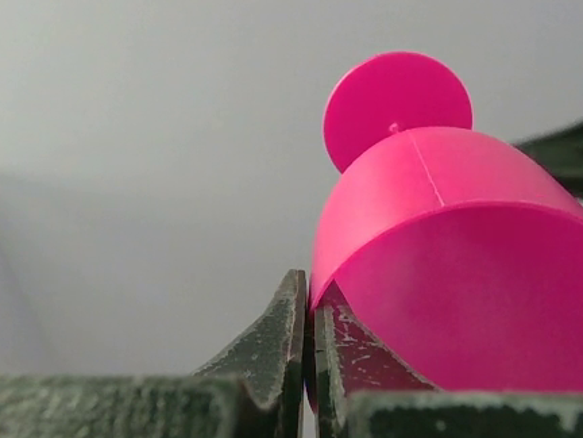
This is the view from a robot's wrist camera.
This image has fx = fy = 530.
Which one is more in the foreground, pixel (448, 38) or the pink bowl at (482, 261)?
The pink bowl at (482, 261) is nearer.
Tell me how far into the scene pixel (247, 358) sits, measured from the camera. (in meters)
That's 0.084m.
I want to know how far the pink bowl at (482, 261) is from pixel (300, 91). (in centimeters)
Looks like 59.8cm.
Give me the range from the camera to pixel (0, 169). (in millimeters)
It's 744mm away.
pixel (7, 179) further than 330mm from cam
yes
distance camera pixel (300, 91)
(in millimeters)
The camera is 735mm from pixel (300, 91).
